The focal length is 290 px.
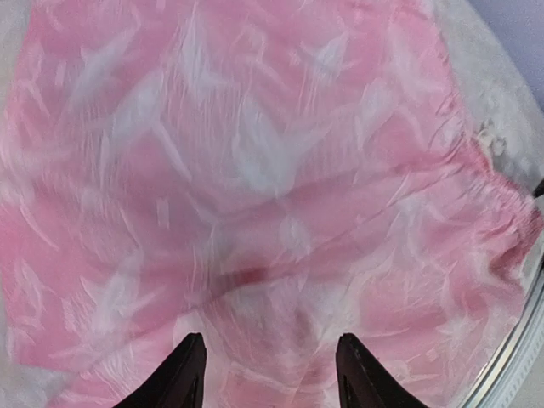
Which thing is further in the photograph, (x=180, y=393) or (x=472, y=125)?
(x=472, y=125)

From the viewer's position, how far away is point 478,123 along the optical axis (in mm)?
290

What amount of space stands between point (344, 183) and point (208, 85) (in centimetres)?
13.4

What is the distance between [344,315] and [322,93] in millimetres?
184

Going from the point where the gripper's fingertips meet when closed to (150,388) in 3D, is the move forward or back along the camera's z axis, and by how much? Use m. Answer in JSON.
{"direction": "back", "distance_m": 0.035}

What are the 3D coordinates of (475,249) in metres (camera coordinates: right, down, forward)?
(0.216, 0.052, 0.248)

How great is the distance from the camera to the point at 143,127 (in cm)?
19.8

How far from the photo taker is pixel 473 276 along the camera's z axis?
24.9cm

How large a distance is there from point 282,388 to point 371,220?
5.86 inches

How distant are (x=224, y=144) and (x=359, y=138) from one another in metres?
0.112

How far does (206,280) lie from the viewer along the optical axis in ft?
0.634

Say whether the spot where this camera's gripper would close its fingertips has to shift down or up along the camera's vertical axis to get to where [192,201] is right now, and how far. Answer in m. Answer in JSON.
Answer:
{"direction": "up", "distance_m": 0.051}

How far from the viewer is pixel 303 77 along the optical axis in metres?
0.235

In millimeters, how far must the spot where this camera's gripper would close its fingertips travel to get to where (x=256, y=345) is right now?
107

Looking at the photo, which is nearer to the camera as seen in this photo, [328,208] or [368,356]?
[368,356]

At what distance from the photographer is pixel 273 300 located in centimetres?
19.4

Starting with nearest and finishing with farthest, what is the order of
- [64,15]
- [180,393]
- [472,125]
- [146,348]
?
[180,393], [146,348], [64,15], [472,125]

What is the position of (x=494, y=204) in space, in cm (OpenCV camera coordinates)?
(23.2, 0.5, 23.8)

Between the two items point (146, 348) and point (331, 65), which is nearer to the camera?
point (146, 348)

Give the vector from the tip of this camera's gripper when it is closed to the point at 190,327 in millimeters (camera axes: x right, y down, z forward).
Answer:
(-55, 36, 89)

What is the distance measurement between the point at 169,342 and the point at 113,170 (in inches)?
5.03

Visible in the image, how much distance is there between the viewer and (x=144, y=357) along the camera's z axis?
17.0cm

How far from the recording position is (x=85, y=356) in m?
0.162

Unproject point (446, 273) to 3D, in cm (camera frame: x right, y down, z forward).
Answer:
(17.2, 7.2, 24.0)

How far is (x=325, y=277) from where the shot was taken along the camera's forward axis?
7.99 inches

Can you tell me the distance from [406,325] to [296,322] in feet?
0.353

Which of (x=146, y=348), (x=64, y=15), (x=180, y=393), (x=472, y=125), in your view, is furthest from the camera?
(x=472, y=125)
